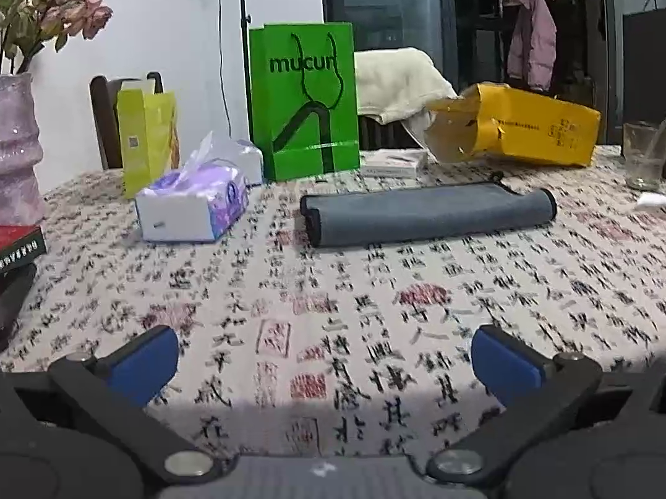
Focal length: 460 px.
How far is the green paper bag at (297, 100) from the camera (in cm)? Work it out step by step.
Physical size ≈ 18.6 cm
Opposite edges: (251, 103), (355, 97)
Size in the image = sqrt((355 - 251)^2 + (103 - 97)^2) = 104 px
Distance = focal length * physical size / size in the image = 460 * 18.6 / 104 = 82.3 cm
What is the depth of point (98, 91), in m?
1.04
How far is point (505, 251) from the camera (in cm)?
44.8
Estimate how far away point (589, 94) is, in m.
3.56
